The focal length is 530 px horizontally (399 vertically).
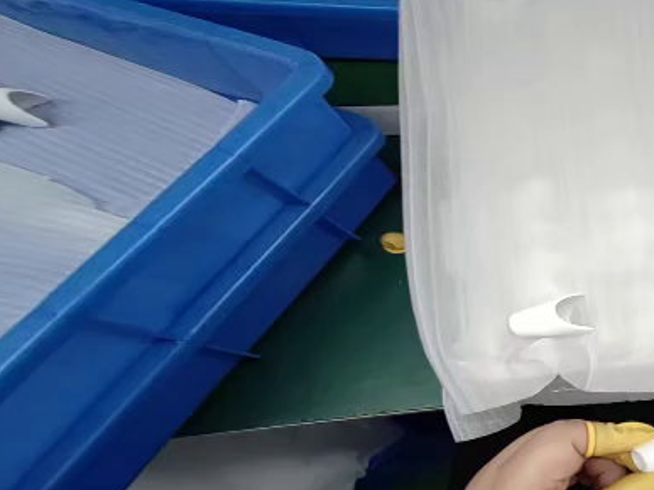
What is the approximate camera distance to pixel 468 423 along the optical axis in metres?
0.29

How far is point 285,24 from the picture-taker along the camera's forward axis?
57.5 centimetres

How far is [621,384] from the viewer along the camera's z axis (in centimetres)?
21.1

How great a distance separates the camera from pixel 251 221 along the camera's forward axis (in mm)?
402

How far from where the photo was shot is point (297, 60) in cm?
38.5

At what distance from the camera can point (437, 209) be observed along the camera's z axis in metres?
0.30

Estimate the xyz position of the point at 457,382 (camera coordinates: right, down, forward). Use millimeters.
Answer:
(42, 79, 254)

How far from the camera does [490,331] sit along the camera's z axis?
0.26 meters

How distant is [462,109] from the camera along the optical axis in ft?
1.08

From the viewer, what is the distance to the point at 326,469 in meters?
0.80
